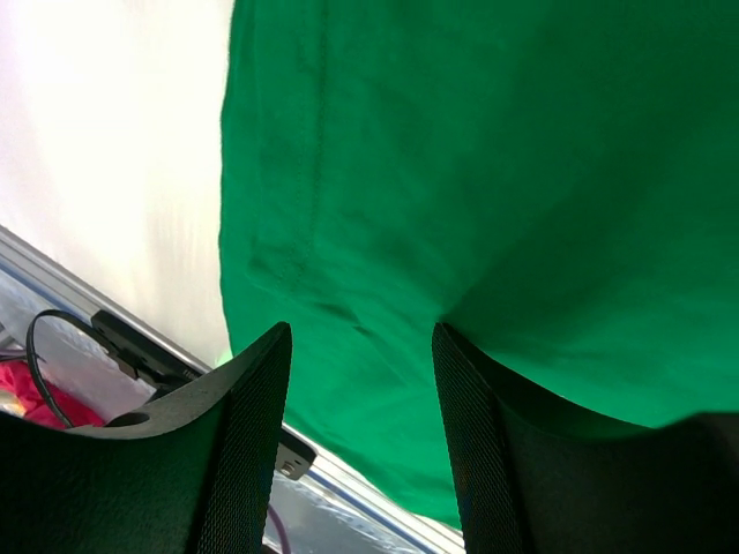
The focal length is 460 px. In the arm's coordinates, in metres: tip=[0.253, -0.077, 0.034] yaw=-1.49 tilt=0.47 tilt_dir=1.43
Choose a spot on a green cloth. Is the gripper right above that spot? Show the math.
Green cloth: at (509, 170)
Spot straight below the gripper: (386, 293)
Gap right in the image: about 0.032 m
Gap up in the image: about 0.061 m
Image right, in the arm's axes = (cos(yaw), sin(yaw)) = (cos(-1.49), sin(-1.49)) = (0.081, -0.997)
Image up, in the arm's axes = (-sin(yaw), cos(yaw)) = (0.997, 0.081)
Move = gap right * image right + gap up * image up = 0.032 * (0.081, -0.997) + 0.061 * (0.997, 0.081) = (0.063, -0.027) m
Target = tip + move = (0.253, -0.077) + (0.063, -0.027) = (0.316, -0.104) m
Distance to move = sqrt(0.063^2 + (-0.027)^2) = 0.069 m
Lined up (within 0.02 m)? 0.069 >= 0.02, so no
